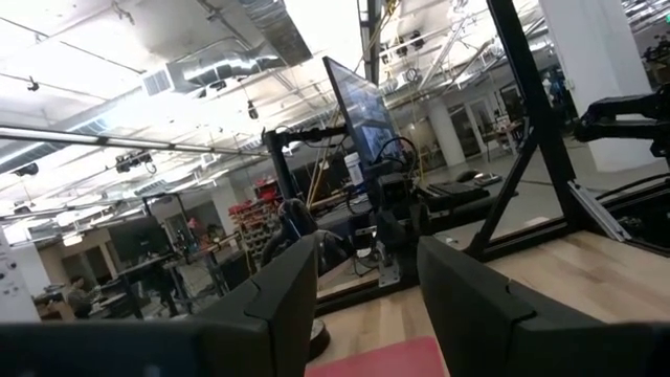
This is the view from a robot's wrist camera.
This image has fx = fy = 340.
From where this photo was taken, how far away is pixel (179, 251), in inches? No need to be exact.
Depth: 165 inches.
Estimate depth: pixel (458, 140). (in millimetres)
The depth is 5205 millimetres.
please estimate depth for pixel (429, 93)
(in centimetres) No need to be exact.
Pixel (429, 93) sits about 526 centimetres away.
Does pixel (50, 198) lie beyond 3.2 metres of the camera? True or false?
true
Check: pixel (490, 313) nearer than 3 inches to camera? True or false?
true
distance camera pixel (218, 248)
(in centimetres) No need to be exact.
It's roughly 440 centimetres from the lens.
